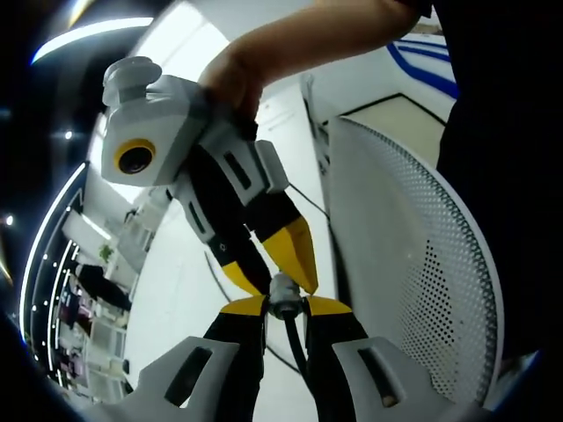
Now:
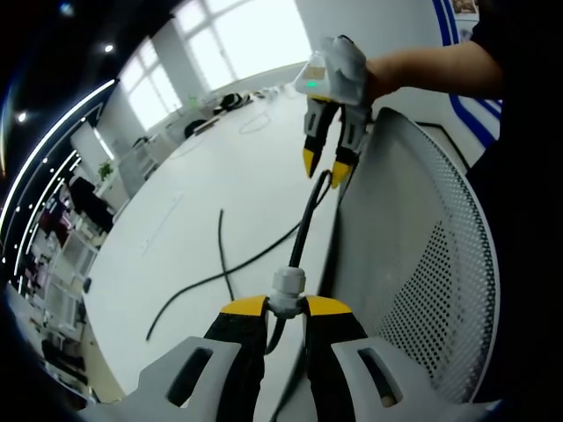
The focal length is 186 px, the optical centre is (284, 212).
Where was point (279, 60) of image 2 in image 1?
hidden
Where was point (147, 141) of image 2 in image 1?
[135, 213]
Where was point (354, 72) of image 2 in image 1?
moved
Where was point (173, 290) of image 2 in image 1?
hidden
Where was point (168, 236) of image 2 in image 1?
[185, 301]
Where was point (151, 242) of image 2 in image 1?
[172, 311]
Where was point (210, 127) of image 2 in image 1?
hidden
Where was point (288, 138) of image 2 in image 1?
hidden
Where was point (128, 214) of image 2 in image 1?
[142, 289]
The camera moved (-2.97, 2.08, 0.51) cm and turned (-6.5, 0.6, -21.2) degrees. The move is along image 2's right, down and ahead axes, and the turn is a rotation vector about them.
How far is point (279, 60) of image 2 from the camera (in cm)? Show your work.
Same point in image 1: hidden, so can't triangulate
Depth by eye ≈ 172.7 cm
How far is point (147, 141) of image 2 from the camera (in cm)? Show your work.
Same point in image 1: (135, 213)
Lens distortion: too large to triangulate
Depth by eye ≈ 240.1 cm
